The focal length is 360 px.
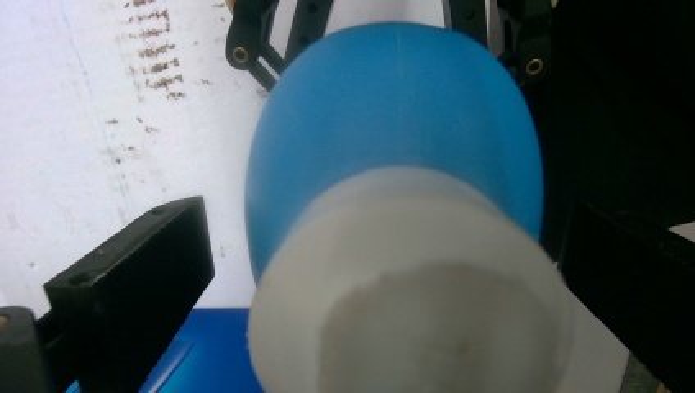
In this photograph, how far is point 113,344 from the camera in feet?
0.201

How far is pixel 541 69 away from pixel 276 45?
0.192 meters

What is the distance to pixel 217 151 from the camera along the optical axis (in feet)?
0.926

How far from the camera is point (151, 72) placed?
26.6 centimetres

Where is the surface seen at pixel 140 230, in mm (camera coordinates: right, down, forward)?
(-44, 7, 75)

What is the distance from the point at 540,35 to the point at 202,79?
23.2cm

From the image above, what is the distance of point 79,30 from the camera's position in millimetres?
259

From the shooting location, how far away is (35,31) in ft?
0.860

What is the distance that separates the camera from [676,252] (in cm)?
6.1

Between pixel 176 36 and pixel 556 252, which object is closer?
pixel 176 36

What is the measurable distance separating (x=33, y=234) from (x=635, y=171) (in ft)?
1.910

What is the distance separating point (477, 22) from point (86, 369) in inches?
5.02

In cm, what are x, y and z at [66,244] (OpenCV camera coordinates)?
(-25.6, 4.4, 32.1)

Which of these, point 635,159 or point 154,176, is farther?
point 635,159

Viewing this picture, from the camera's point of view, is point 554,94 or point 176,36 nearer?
point 176,36

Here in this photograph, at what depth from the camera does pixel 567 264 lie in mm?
83

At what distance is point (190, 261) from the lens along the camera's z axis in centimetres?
8.7
